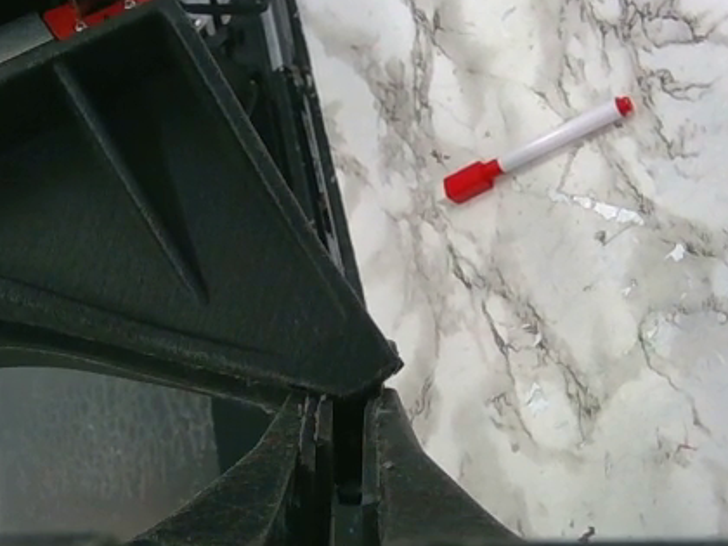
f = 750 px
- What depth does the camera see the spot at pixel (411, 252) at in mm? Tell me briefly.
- About 434 millimeters from the camera.
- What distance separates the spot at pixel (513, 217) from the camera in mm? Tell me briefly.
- It's about 392 millimeters away.
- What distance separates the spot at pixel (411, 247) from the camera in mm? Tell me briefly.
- It's roughly 435 millimeters from the lens.
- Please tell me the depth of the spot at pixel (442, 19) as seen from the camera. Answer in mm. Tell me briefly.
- 456 millimeters from the camera.
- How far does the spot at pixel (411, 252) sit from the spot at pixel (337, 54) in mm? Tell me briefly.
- 165 millimeters or so.
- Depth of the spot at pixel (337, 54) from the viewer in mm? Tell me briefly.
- The spot at pixel (337, 54) sits about 517 millimeters away.
